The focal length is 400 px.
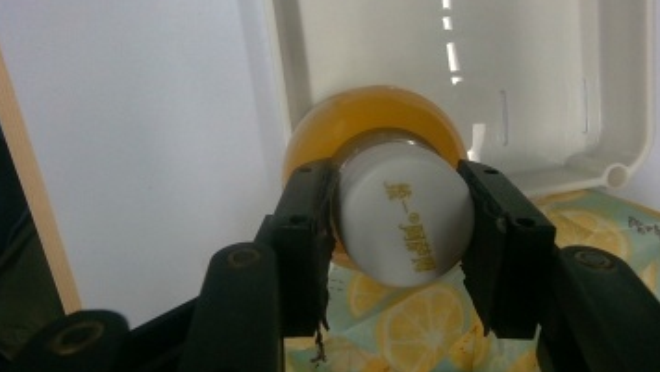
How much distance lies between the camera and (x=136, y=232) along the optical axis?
0.828ft

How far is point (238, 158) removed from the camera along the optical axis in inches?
9.67

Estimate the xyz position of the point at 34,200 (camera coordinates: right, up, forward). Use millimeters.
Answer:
(-178, -9, 251)

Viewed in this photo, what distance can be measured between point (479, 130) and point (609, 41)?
0.093 m

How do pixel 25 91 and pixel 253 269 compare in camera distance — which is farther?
pixel 25 91

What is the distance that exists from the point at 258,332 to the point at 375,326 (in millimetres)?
134

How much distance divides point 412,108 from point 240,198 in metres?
0.150

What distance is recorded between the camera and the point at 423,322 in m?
0.181

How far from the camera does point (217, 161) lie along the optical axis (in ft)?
0.806

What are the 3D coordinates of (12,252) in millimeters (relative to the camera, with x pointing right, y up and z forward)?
(-244, -51, 323)

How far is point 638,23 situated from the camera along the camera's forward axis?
211mm

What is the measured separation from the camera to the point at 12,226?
0.322 m

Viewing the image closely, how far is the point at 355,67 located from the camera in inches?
9.30

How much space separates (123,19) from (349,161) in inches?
7.65

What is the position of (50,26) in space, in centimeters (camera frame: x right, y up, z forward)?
(-15.3, 8.8, 22.7)

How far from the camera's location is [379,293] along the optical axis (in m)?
0.187

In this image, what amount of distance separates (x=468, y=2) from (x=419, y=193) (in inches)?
7.50

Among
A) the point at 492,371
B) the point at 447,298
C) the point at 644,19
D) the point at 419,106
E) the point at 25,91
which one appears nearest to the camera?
the point at 419,106

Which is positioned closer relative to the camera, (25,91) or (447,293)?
(447,293)

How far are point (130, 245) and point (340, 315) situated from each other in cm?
14.6

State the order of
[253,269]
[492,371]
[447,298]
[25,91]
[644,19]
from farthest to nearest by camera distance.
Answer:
[492,371] > [25,91] > [644,19] > [447,298] > [253,269]

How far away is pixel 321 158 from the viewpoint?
0.128 meters

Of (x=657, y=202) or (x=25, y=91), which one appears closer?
(x=25, y=91)
